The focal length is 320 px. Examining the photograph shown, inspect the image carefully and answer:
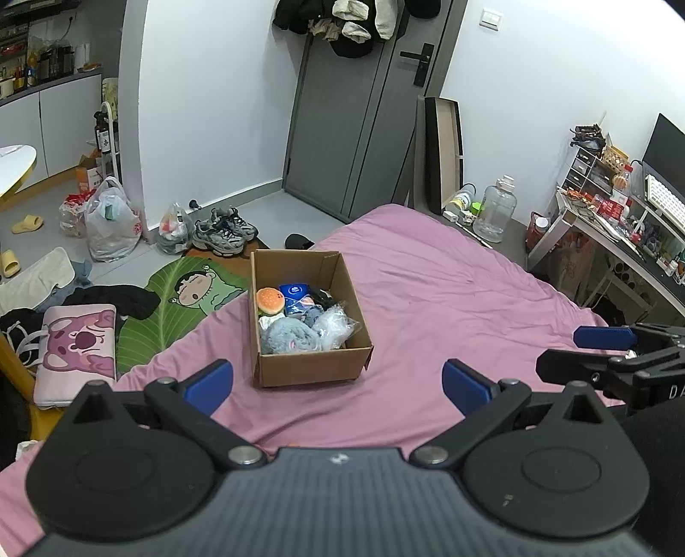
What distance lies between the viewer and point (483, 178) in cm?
122.1

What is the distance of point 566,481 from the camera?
4.2cm

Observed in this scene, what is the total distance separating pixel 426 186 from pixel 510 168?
451 mm

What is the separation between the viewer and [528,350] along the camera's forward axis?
56.9cm

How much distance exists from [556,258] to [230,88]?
5.096ft

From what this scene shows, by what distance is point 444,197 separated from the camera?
1069 mm

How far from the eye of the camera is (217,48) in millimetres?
980

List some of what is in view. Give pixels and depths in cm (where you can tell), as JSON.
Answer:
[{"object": "open cardboard box", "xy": [308, 369], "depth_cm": 41.3}, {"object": "desk", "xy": [621, 240]}, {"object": "burger-shaped plush", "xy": [270, 300], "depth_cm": 51.1}, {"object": "grey-blue fluffy plush", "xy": [289, 339], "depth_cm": 42.2}, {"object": "clear plastic bag", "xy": [336, 326]}, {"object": "blue packet", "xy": [294, 292], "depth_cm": 54.7}]

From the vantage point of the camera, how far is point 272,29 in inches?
43.65

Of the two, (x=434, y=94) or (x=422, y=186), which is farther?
(x=434, y=94)

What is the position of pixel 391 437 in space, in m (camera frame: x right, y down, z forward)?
(0.073, 0.209, 0.407)

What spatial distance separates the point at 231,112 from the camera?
4.159 ft

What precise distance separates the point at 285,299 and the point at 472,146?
1.111 m

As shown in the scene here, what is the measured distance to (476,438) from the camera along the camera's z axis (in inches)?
2.52

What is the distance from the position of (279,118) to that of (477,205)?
1.124 m

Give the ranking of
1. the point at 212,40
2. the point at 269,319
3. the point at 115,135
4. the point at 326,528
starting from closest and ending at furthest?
the point at 326,528 → the point at 269,319 → the point at 212,40 → the point at 115,135

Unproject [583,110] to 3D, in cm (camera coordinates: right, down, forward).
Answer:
(93.4, -67.5, 80.9)

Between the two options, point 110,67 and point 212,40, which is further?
point 110,67
